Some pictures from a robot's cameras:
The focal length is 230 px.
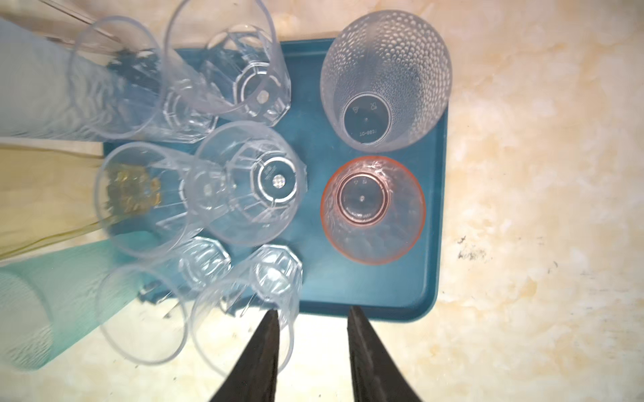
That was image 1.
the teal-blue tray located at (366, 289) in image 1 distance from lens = 251 millimetres
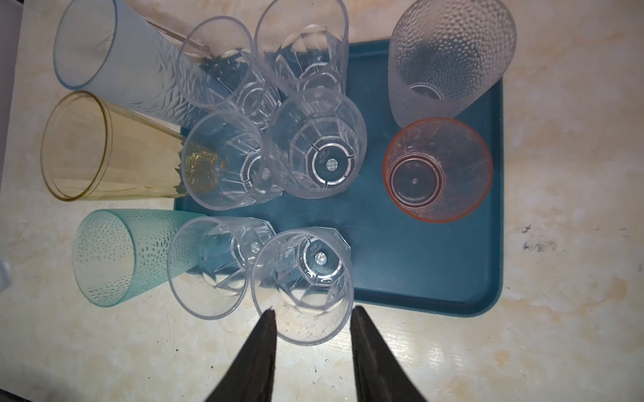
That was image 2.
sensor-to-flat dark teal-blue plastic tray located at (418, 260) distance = 241 millimetres
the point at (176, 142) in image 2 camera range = 240 millimetres
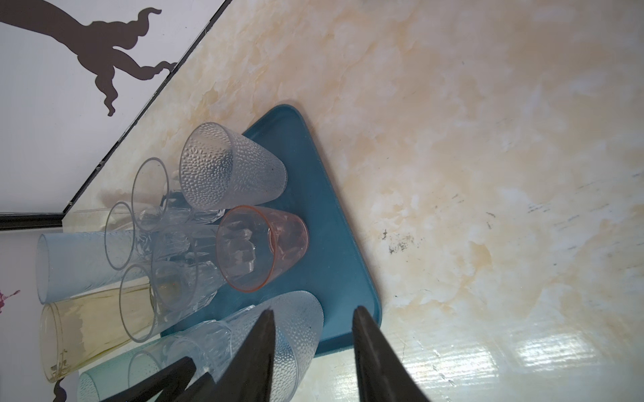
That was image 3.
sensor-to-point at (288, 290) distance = 281 millimetres
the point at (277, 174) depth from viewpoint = 265 millimetres
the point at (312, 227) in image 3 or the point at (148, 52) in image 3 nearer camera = The point at (312, 227) in image 3
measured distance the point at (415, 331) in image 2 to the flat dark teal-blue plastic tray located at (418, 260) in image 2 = 70 millimetres
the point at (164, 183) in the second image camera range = 224 millimetres
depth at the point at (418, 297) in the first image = 244 millimetres
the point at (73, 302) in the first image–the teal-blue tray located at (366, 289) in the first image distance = 262 millimetres
